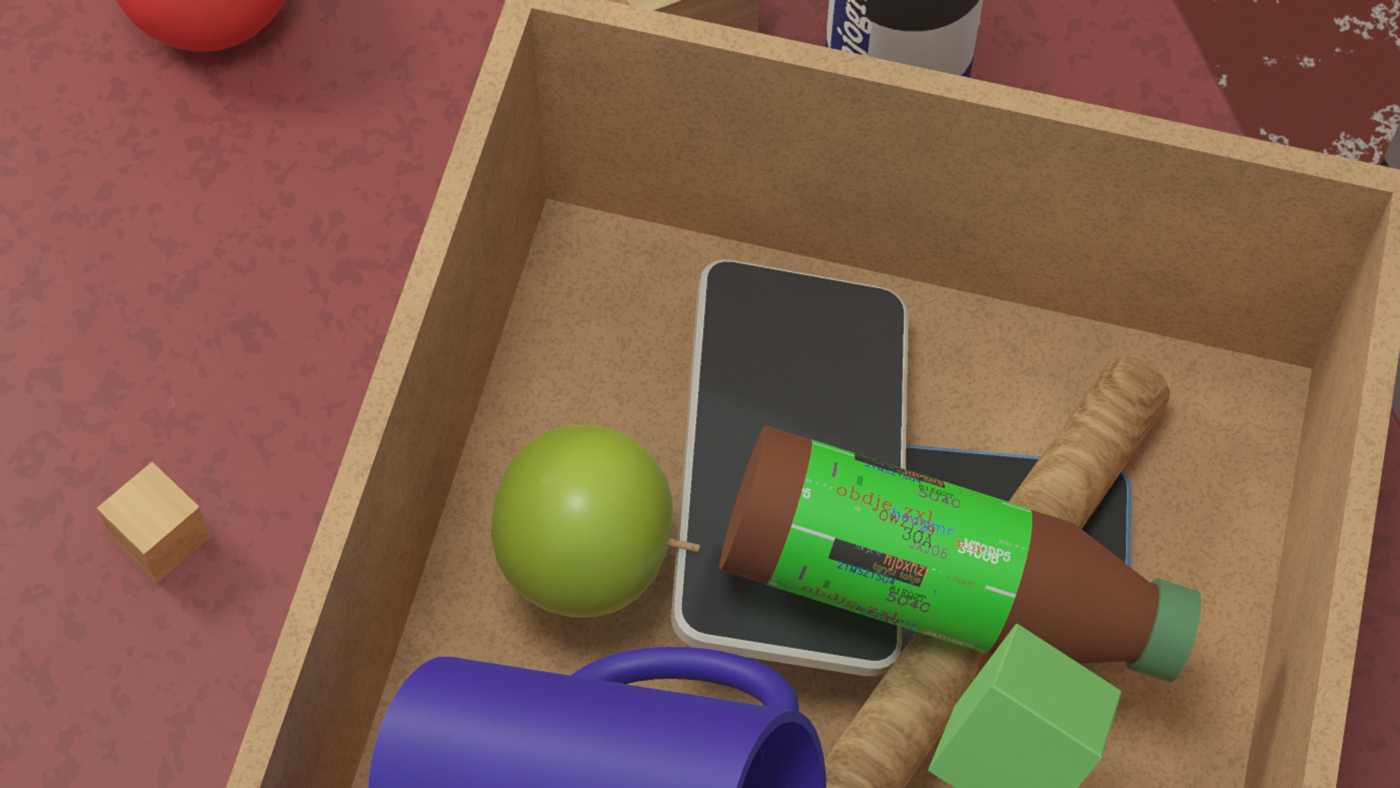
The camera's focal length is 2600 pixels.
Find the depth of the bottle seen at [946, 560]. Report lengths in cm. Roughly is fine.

78

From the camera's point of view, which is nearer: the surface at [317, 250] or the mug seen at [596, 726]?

mug seen at [596, 726]

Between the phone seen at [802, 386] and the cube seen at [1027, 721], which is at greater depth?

phone

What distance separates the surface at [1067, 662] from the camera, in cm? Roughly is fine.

75

